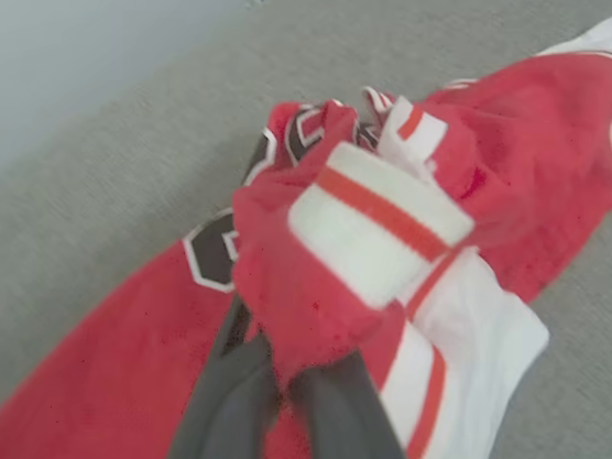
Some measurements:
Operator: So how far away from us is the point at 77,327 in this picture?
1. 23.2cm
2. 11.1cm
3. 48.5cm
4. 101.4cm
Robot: 1
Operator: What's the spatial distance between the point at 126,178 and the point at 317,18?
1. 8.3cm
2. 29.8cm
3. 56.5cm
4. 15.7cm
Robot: 4
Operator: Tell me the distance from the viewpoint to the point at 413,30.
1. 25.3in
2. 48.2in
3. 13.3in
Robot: 3
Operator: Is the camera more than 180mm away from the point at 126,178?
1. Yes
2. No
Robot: 1
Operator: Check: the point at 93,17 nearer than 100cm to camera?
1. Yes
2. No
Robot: 1
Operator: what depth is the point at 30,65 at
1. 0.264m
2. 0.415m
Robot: 2
